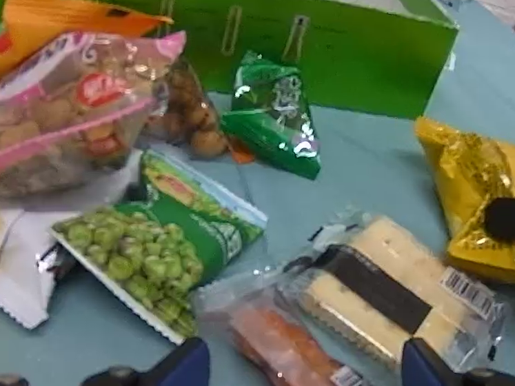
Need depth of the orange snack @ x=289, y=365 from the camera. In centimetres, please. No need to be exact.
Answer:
16 cm
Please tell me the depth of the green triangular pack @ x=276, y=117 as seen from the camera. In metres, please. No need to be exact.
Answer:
0.24 m
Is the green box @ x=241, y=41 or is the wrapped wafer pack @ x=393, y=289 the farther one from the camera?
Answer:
The green box
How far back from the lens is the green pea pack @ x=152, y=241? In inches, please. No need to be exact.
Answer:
6 in
